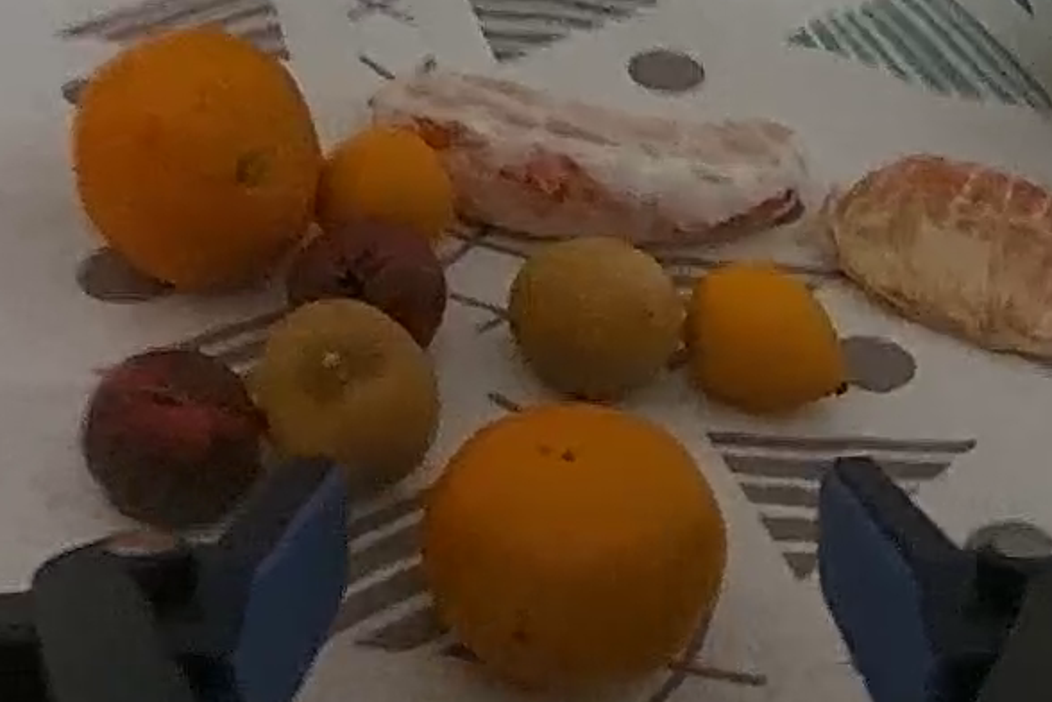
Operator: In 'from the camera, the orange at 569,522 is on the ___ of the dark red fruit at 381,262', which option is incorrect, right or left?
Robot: left
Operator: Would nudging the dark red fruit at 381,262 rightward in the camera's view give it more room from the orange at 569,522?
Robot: no
